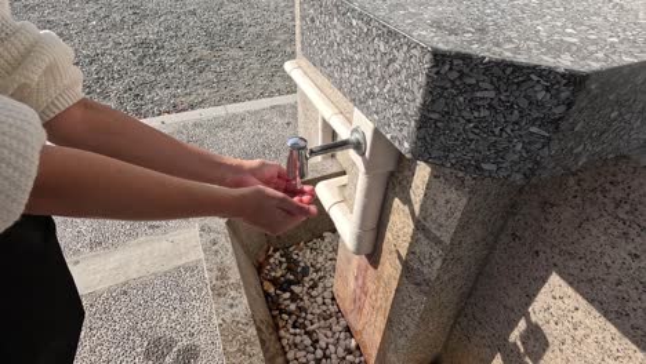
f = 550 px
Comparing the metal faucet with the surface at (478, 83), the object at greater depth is the metal faucet.
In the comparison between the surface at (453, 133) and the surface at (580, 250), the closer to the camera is the surface at (453, 133).
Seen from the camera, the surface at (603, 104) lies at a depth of 0.605 metres.
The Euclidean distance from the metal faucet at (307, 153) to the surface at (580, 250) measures 0.454 metres.
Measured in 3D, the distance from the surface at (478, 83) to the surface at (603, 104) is 0.139 metres.
